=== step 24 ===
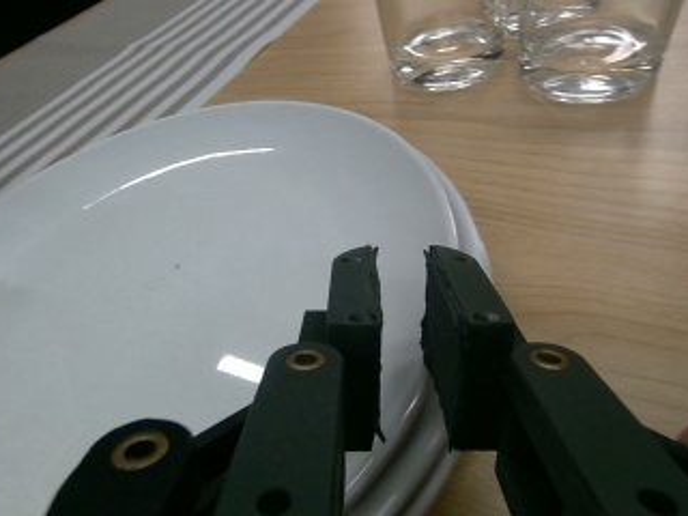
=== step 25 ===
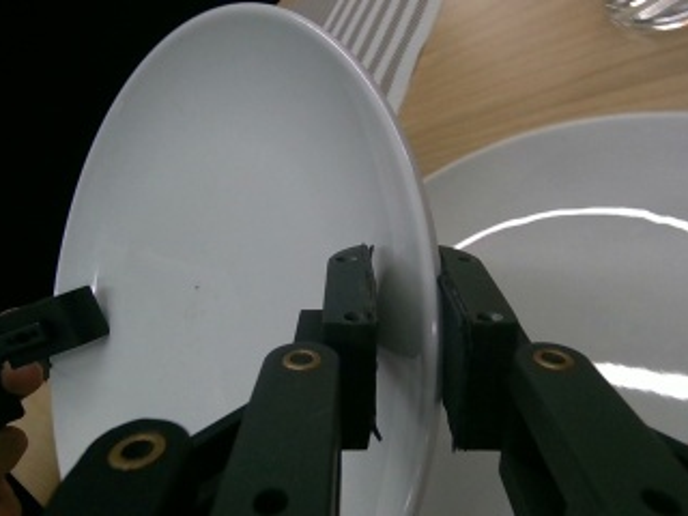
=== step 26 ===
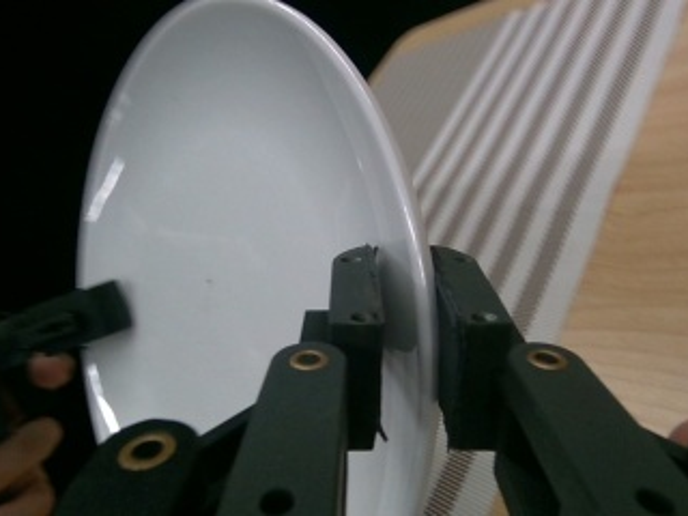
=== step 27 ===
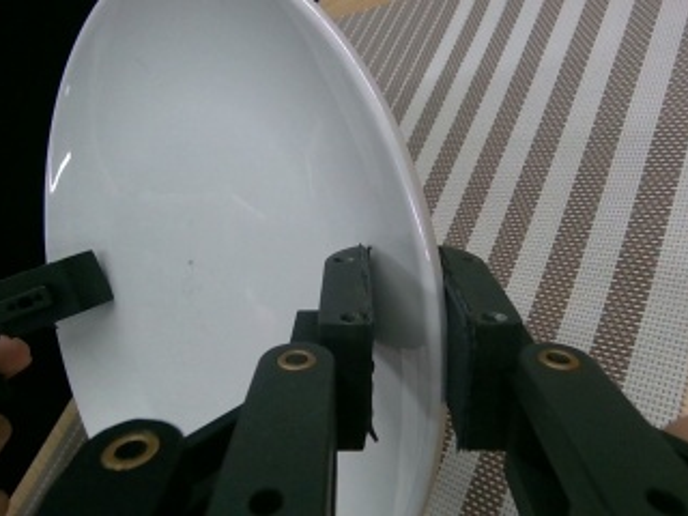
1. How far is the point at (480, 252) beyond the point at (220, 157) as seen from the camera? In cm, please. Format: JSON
{"value_cm": 2.8}
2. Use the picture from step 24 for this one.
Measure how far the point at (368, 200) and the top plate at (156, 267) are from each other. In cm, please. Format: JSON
{"value_cm": 9.1}
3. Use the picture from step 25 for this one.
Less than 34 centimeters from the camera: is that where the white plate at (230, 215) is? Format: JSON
{"value": true}
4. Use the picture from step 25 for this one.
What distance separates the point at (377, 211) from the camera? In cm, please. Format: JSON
{"value_cm": 10.9}
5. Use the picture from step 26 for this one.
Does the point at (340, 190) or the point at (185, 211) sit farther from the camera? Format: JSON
{"value": "point at (185, 211)"}
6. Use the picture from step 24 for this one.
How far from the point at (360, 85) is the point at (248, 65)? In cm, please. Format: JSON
{"value_cm": 9.9}
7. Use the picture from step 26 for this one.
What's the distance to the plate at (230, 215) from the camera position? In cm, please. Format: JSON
{"value_cm": 16.9}
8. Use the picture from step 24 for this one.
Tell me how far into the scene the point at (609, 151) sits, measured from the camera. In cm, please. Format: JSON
{"value_cm": 18.7}
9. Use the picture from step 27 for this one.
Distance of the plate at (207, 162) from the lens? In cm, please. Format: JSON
{"value_cm": 16.4}
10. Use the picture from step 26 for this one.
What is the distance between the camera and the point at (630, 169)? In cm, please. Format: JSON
{"value_cm": 23.2}
